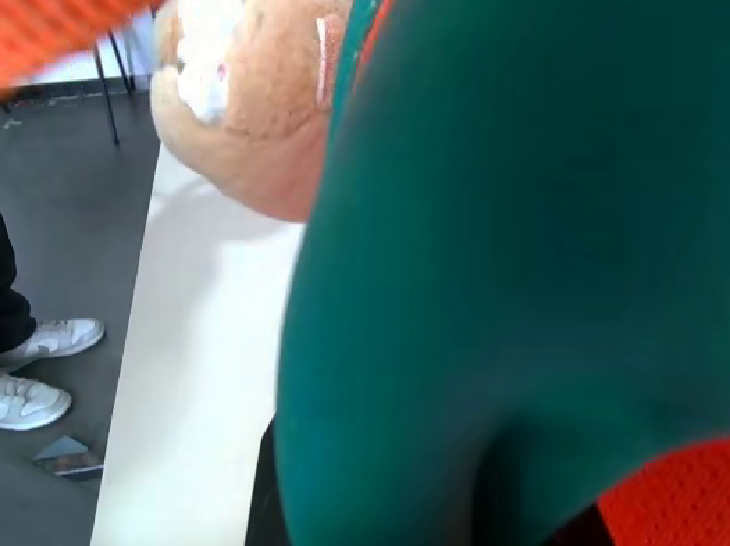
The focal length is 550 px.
I'm wondering how far point (481, 99) is from point (415, 156). Measure in centimeters. Number only. 0.7
Which object, point (526, 268) or point (163, 514), has more distance to the camera? point (163, 514)
What's the distance to point (203, 471) from the camera position (centimeters)? Number only. 25.2
Please report the distance between the lens and point (654, 253). Measure in centimeters. Number only. 4.9
How far away from the viewer does point (415, 156) sit (centimeters)? Number only. 4.5
